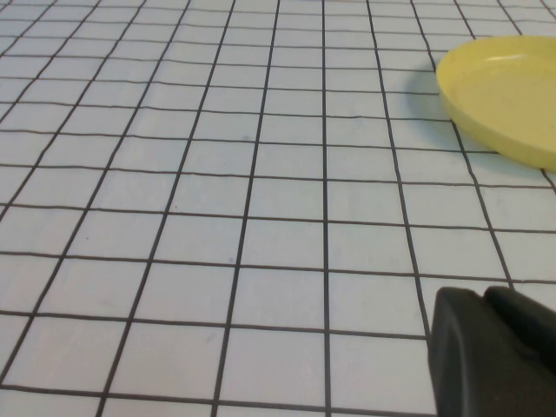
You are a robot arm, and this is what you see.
Measure the straight-line distance from pixel column 134, row 91 to pixel column 72, row 29. Use millimeters.
~130 mm
how far away is pixel column 22, row 187 from the camera in this shot
Use millimeters.
~331 mm
How far does pixel column 203, row 208 lie from the point of view of this shot, in millimeters?
~319 mm
Out of pixel column 390, row 148 and pixel column 72, row 29, which is closer in?
pixel column 390, row 148
What is the depth value of pixel column 27, row 393, in millimeters?
~229 mm
What's the camera depth reading for pixel column 134, row 91, in millimeters?
~417 mm
Depth of pixel column 399, row 118 from the viewer, in millimeters?
~395 mm
Q: distance between pixel column 22, row 187 and pixel column 390, row 148, in millimeters?
~243 mm
